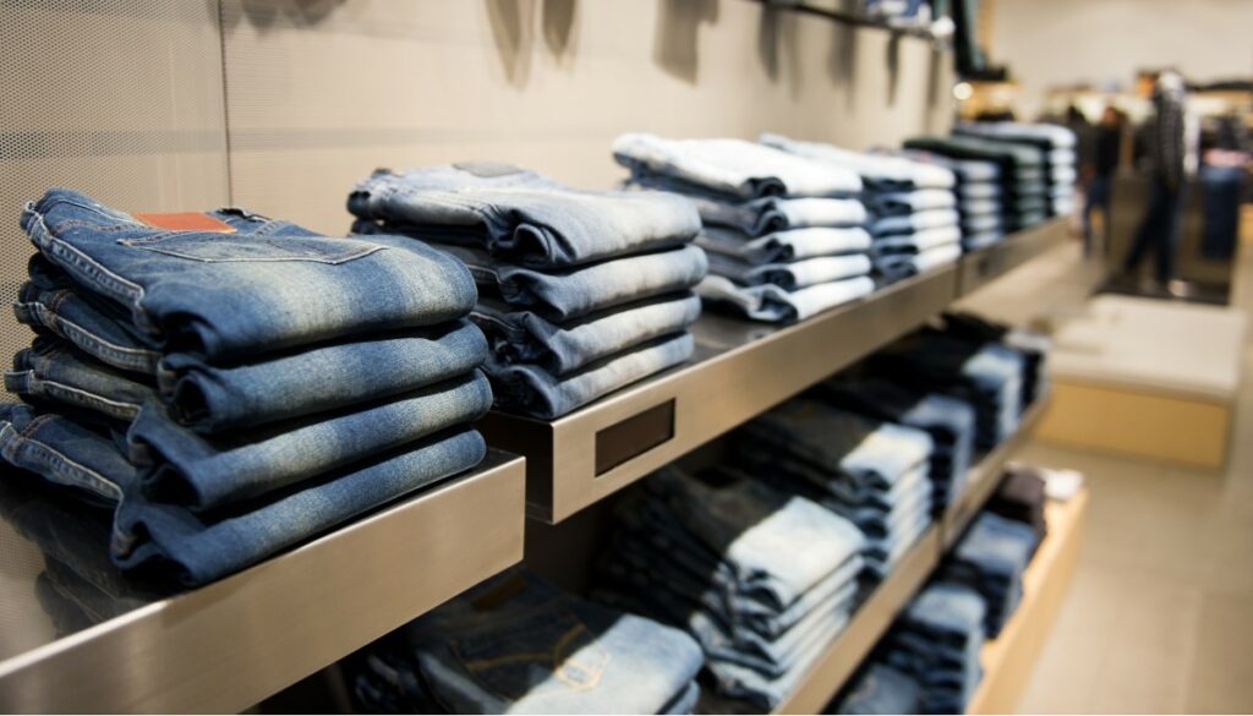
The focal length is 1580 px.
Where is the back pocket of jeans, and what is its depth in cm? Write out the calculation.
Pixel: (253, 247)
Endpoints: (118, 242), (381, 250)
Size in the image = √((381 − 118)² + (250 − 242)²) = 263 px
Physical size ≈ 18.2 cm
Depth = focal length × physical size / size in the image = 1580 × 18.2 / 263 = 109.3 cm
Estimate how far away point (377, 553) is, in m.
1.08
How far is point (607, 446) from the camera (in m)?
1.34
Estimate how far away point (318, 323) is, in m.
1.02
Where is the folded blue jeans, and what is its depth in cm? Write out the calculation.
Pixel: (253, 380)
Endpoints: (12, 392), (486, 354)
Size in the image = √((486 − 12)² + (392 − 354)²) = 476 px
Physical size ≈ 31.5 cm
Depth = focal length × physical size / size in the image = 1580 × 31.5 / 476 = 104.6 cm
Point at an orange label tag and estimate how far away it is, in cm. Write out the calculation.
Pixel: (186, 222)
Endpoints: (135, 216), (233, 227)
Size in the image = √((233 − 135)² + (227 − 216)²) = 99 px
Physical size ≈ 7.6 cm
Depth = focal length × physical size / size in the image = 1580 × 7.6 / 99 = 121.3 cm
